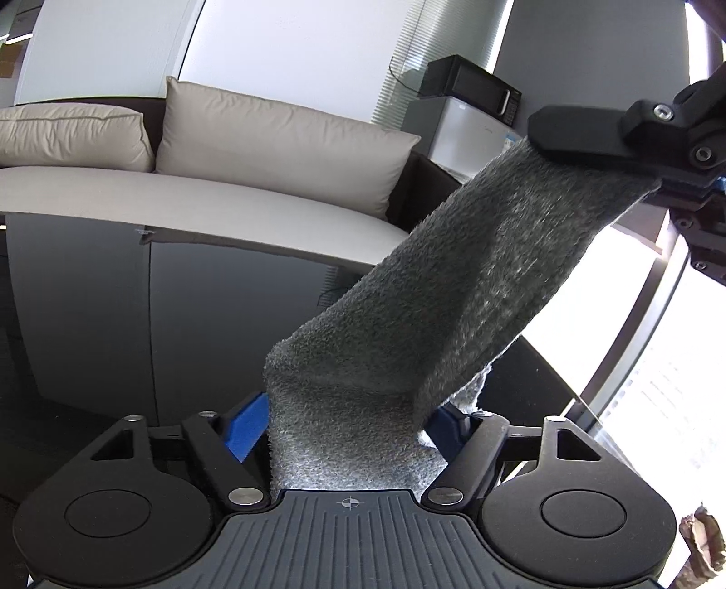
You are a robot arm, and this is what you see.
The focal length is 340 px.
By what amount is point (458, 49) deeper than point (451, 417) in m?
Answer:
1.430
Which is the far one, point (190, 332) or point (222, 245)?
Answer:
point (222, 245)
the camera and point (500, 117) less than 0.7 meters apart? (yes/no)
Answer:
no
